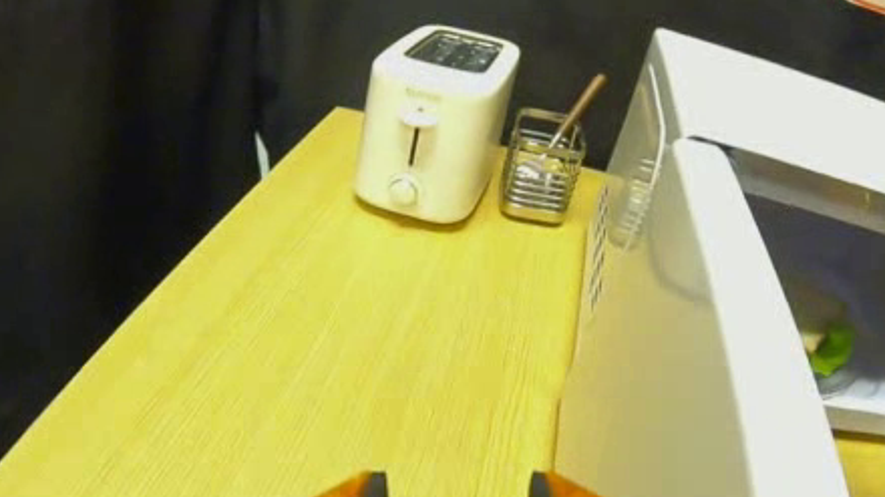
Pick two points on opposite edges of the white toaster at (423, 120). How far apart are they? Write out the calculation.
True size ≈ 12.9 cm
Edges: (365, 107), (500, 138)
Size in pixels = √((500 − 365)² + (138 − 107)²) = 139 px
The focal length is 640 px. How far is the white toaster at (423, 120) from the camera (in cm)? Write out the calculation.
Distance = focal length × true size / size in pixels = 640 × 12.9 / 139 = 59.4 cm
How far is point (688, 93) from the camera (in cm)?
39.1
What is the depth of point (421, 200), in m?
0.599
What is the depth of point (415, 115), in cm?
56.1
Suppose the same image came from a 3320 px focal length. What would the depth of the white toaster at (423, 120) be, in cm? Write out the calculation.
Distance = focal length × true size / size in pixels = 3320 × 12.9 / 139 = 308.1 cm
